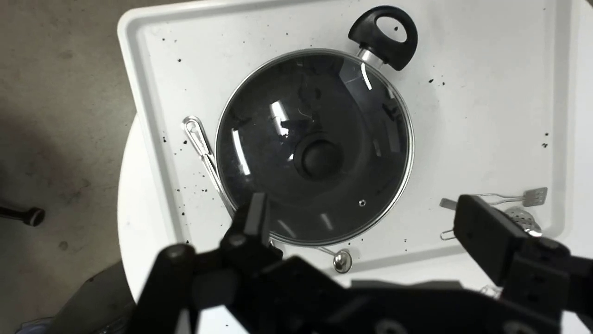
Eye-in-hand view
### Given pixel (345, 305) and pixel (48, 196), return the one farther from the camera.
Pixel (48, 196)

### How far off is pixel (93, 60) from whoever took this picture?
125 centimetres

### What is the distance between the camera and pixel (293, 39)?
51 centimetres

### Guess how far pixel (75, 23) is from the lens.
122 centimetres

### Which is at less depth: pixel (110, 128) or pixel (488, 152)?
Pixel (488, 152)

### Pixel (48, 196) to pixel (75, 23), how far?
67 centimetres

